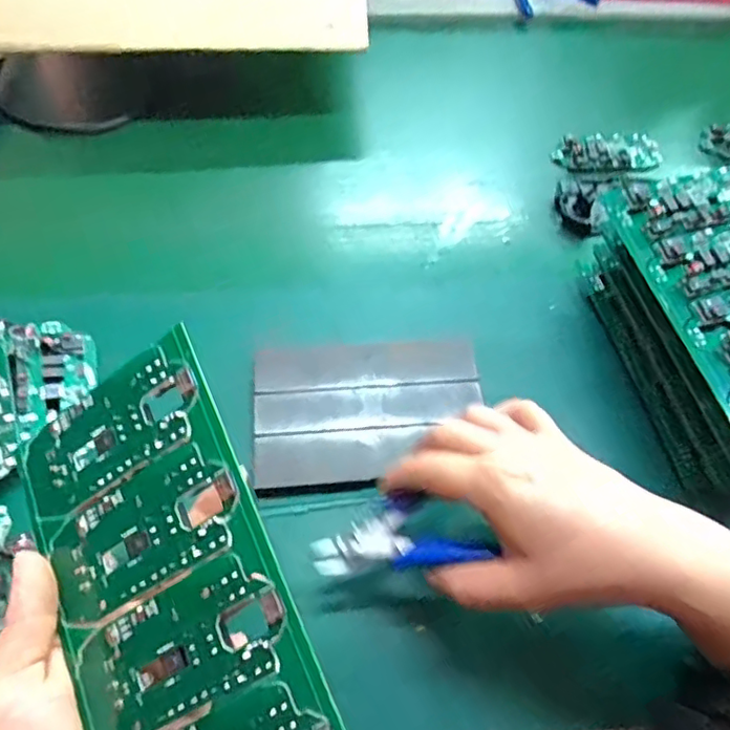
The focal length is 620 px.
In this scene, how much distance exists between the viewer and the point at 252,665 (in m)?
0.23

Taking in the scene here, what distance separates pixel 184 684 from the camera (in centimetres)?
23.6

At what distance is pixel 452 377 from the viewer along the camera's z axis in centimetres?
41.3

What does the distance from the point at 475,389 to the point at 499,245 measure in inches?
6.11

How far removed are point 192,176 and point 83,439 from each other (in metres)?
0.42

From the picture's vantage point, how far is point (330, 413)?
400mm

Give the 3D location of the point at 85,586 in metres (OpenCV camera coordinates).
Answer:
(-0.118, 0.094, 0.265)

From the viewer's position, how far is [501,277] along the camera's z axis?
487mm

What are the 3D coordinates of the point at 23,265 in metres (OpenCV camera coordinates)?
(-0.338, -0.098, 0.623)

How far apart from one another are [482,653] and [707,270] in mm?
256

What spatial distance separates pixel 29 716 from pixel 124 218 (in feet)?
1.65

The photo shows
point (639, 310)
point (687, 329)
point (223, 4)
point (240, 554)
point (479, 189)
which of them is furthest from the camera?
point (479, 189)

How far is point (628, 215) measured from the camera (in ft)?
1.31

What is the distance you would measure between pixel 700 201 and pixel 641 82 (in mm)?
404

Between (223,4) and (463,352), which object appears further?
(223,4)

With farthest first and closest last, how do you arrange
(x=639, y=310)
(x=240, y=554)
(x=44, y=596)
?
(x=639, y=310), (x=44, y=596), (x=240, y=554)

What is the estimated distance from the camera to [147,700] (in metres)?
0.24

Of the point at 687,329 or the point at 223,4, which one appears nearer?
the point at 687,329

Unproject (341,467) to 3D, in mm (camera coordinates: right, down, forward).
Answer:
(-14, 63, 380)

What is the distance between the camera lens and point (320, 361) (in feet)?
1.38

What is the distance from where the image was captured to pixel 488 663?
1.082 feet

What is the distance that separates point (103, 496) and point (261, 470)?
11.9 cm

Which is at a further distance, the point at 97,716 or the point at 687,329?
the point at 687,329
